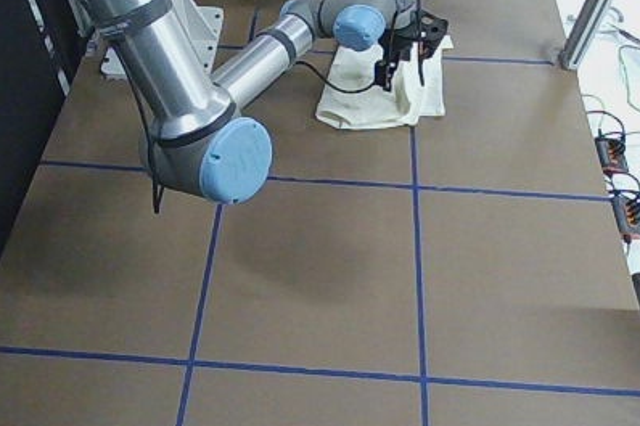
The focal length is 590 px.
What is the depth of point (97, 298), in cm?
108.7
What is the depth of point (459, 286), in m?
1.104
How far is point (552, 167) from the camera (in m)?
1.265
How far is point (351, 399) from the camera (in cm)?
98.5
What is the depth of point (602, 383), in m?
1.000
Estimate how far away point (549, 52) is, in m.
1.463
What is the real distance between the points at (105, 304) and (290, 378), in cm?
36.5
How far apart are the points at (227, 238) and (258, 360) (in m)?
0.254
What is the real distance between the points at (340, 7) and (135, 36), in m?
0.438
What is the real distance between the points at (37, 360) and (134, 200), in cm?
35.4
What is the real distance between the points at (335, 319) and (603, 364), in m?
0.467
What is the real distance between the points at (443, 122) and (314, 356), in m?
0.619
